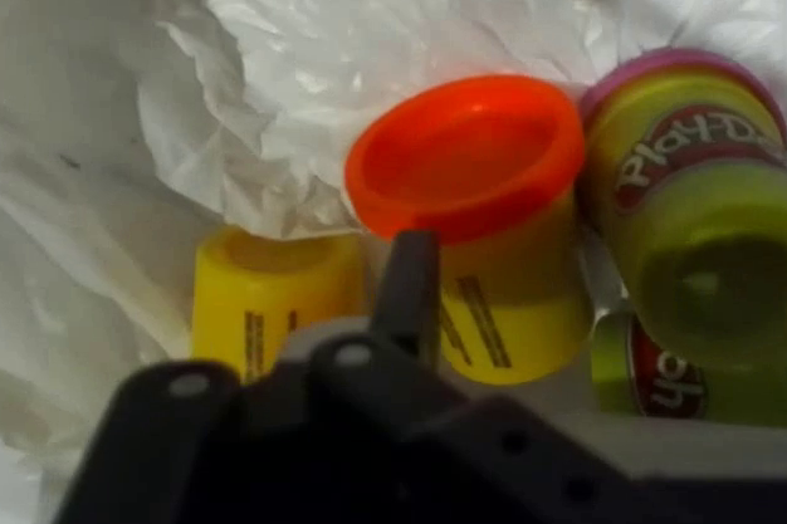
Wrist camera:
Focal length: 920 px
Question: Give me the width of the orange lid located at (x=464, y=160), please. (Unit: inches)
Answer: About 1.9 inches.

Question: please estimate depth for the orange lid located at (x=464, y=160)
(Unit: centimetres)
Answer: 19.2 centimetres.

